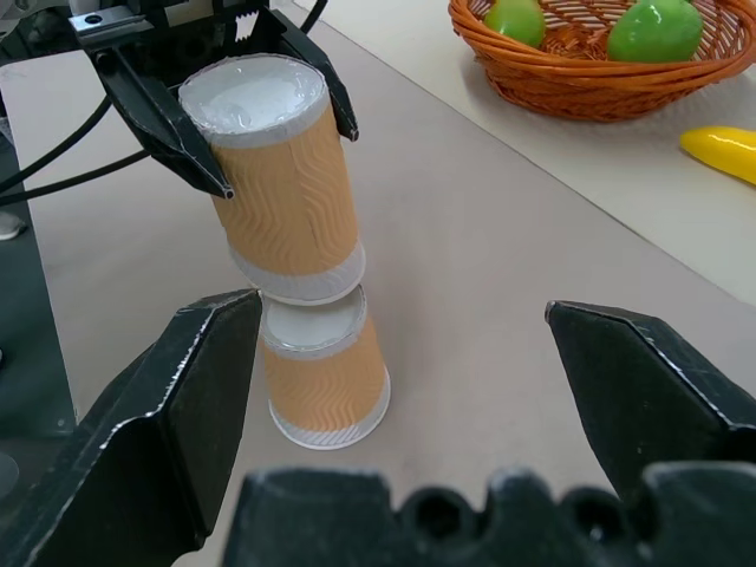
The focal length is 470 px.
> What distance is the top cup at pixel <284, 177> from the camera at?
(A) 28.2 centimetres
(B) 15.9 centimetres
(B) 15.9 centimetres
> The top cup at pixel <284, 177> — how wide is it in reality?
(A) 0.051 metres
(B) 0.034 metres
(A) 0.051 metres
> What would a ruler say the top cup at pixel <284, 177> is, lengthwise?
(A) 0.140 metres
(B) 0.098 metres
(B) 0.098 metres
